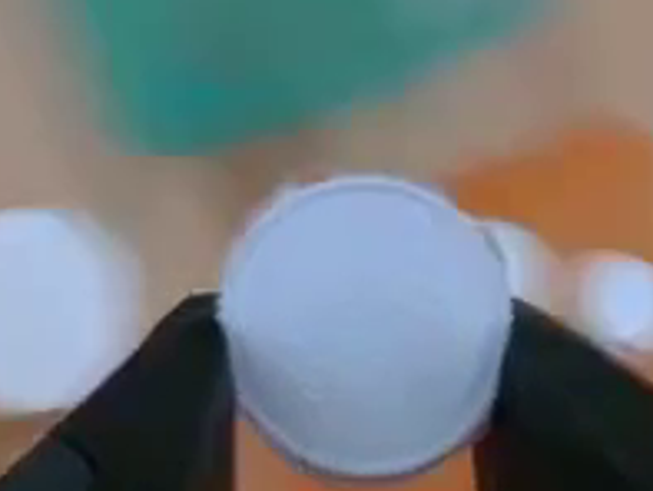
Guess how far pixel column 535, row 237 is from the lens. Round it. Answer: 29 centimetres
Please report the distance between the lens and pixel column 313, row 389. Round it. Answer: 9 centimetres
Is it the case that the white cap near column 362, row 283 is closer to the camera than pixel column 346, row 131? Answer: yes
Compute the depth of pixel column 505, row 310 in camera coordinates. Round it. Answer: 9 centimetres
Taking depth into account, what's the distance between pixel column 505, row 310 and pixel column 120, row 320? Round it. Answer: 15 centimetres
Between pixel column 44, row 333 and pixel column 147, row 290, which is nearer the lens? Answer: pixel column 44, row 333
